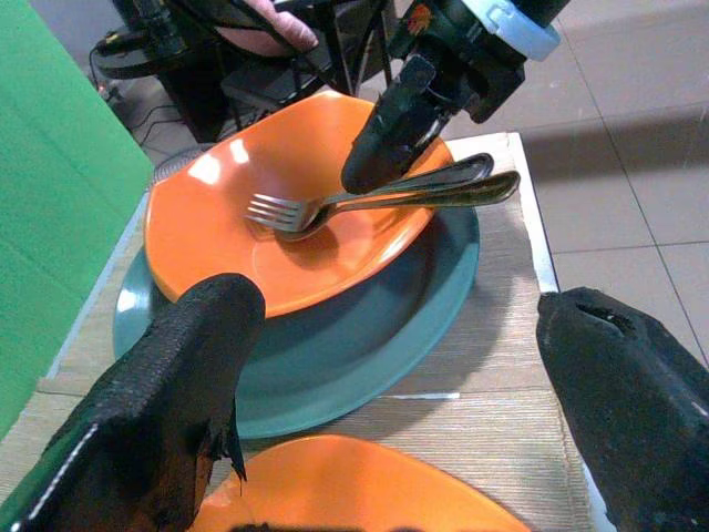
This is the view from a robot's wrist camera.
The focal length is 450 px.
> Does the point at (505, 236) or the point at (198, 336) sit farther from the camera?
the point at (505, 236)
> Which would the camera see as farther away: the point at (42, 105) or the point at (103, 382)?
the point at (42, 105)
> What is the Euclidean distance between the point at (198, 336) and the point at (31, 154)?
~32.7 cm
